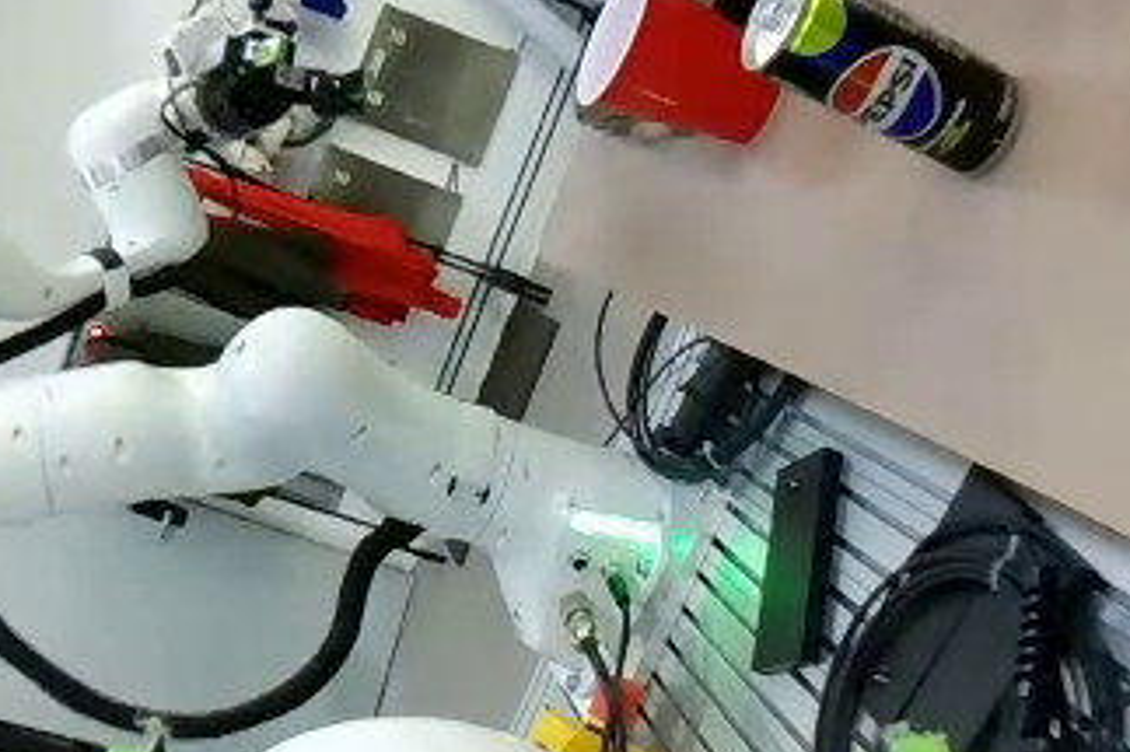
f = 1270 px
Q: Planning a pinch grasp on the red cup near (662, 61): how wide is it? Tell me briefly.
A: Best guess: 81mm.
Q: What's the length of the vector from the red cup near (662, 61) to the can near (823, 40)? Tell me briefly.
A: ~292mm
